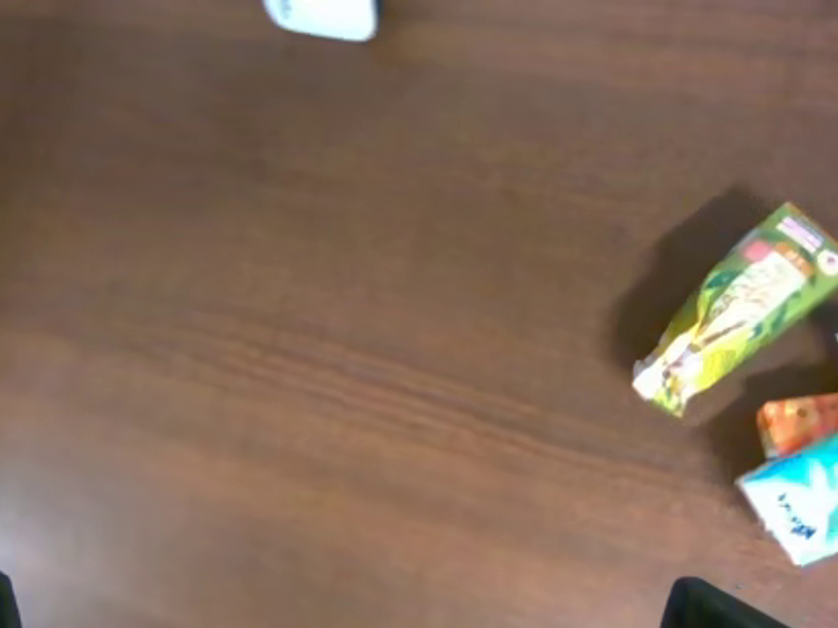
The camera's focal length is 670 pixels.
Operator: Is a finger opening of 11 centimetres wide enough for the green packet at pixel (742,307)? Answer yes or no.
Robot: yes
Operator: To get to the blue packet at pixel (824,491), what vertical direction in the photo does the green packet at pixel (742,307) need to move in?
Robot: down
Operator: Against the green packet at pixel (742,307), is the small orange packet at pixel (812,418) down or up in the picture?
Robot: down
